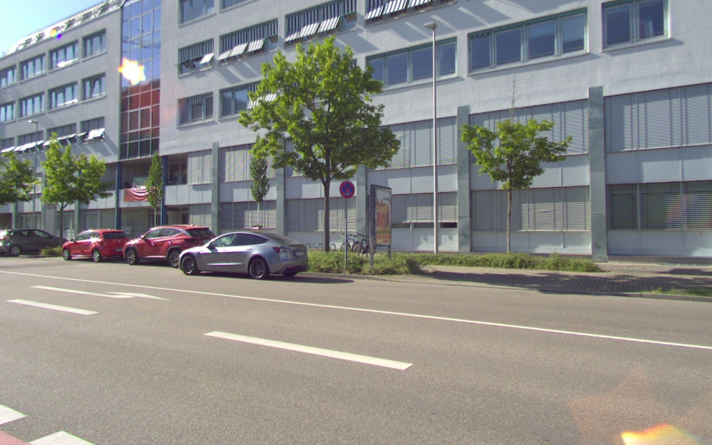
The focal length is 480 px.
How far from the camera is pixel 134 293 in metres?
11.0

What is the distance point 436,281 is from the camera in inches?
573

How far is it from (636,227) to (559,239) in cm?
274

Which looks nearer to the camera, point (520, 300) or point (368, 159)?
point (520, 300)

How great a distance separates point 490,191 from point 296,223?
36.1ft

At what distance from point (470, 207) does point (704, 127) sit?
887cm

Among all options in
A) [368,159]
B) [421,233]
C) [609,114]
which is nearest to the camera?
[368,159]

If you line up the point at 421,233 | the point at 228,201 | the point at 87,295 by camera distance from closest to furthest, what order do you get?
the point at 87,295 < the point at 421,233 < the point at 228,201

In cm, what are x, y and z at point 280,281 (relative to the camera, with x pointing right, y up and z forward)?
(-225, -171, 1422)

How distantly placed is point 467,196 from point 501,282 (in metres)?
9.12

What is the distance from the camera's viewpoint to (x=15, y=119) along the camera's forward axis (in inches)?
1726

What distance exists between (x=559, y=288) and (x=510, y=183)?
9.70 meters

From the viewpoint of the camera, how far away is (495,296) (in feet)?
36.8

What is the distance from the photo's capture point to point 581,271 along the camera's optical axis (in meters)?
16.8

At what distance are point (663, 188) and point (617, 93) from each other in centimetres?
400

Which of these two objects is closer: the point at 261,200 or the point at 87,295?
the point at 87,295

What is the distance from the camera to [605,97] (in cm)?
2034

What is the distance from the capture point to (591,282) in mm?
14119

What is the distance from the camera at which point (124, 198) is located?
117ft

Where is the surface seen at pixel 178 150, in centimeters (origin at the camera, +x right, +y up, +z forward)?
(-1235, 484, 3246)

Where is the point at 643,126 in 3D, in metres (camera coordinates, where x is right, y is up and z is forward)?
(11.06, 3.65, 19.69)

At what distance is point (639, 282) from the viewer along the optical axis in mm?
14126

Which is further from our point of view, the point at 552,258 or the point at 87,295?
the point at 552,258
